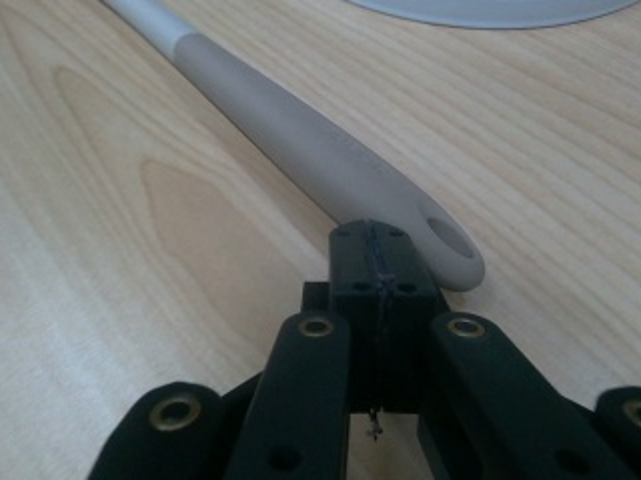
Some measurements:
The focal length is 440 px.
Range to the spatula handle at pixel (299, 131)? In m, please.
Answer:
0.104 meters
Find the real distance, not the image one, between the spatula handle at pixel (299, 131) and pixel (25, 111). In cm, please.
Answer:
10.5 centimeters
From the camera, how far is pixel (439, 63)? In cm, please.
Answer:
15.5 centimeters
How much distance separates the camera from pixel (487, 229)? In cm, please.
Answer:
12.2 centimeters
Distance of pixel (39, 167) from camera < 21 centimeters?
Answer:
yep
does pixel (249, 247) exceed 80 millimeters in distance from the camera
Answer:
yep
